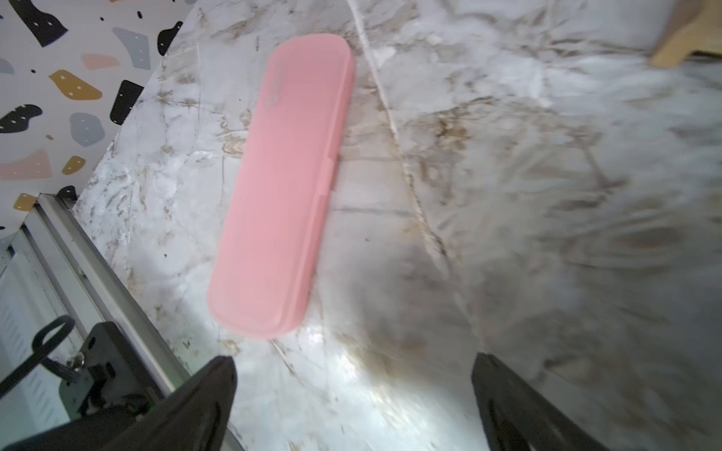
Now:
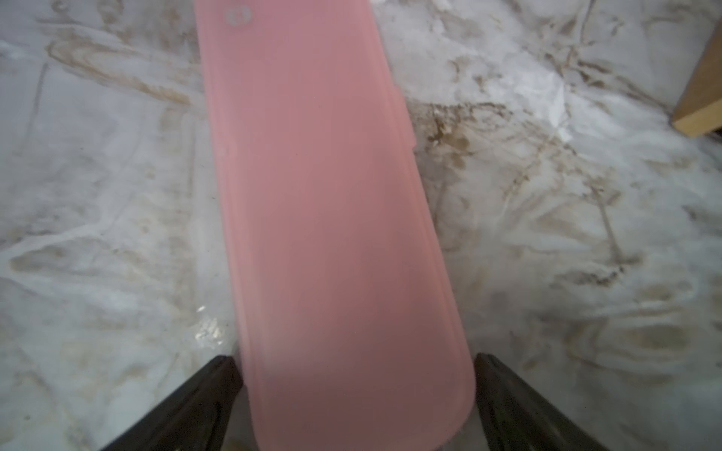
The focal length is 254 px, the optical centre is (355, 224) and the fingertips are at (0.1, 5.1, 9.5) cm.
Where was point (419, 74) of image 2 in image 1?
[425, 94]
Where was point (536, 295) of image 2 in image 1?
[533, 224]
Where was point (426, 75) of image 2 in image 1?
[429, 93]
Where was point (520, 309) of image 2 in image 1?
[521, 236]
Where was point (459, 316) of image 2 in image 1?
[473, 248]
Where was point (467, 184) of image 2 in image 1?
[469, 159]
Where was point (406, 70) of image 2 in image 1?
[415, 95]
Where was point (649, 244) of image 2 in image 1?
[635, 167]
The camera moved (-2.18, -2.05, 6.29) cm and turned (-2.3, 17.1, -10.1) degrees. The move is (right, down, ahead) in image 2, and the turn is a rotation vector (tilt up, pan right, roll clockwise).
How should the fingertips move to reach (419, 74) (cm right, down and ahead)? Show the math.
In image 1: (425, 94)
Lens distortion: small
Without the rotation = (425, 94) rotated by (2.3, -17.1, 10.1) degrees = (370, 95)
Shift in x = 370 − 419 = -49 px
Pixels from centre = 370 − 355 = 15 px
Depth = (focal length × move right − pixels from centre × move ahead) / shift = (254 × (-2.18) − 15 × 6.29) / (-49) = (-553.72 − 94.35) / (-49) = -648.07 / (-49) = 13.2 cm
Right of the camera ≈ 3.3 cm
Down from the camera ≈ -7.3 cm
Offset = (right, down, depth) − fingertips = (3.3, -7.3, 13.2) − (0.1, 5.1, 9.5) = (3.2, -12.4, 3.7) cm
Between the fingers? no
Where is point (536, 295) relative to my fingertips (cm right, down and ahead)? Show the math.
In image 1: (533, 224)
Lens distortion: small
Without the rotation = (533, 224) rotated by (2.3, -17.1, 10.1) degrees = (436, 235)
Shift in x = 436 − 536 = -100 px
Pixels from centre = 436 − 355 = 81 px
Depth = (focal length × move right − pixels from centre × move ahead) / shift = (254 × (-2.18) − 81 × 6.29) / (-100) = (-553.72 − 509.49) / (-100) = -1063.21 / (-100) = 10.6 cm
Right of the camera ≈ 7.6 cm
Down from the camera ≈ 2.8 cm
Offset = (right, down, depth) − fingertips = (7.6, 2.8, 10.6) − (0.1, 5.1, 9.5) = (7.5, -2.3, 1.1) cm
Between the fingers? no
